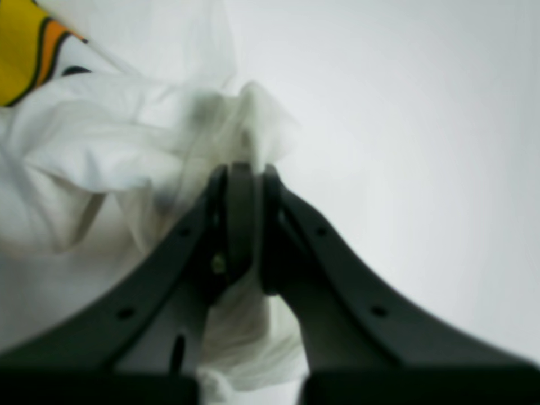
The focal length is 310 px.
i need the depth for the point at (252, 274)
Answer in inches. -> 4.0in
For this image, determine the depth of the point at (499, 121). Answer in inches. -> 13.9in
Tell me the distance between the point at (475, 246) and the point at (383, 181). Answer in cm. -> 11.0cm
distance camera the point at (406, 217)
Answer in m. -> 0.286m
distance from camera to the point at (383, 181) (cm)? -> 28.7cm
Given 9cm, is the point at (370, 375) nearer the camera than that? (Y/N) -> Y
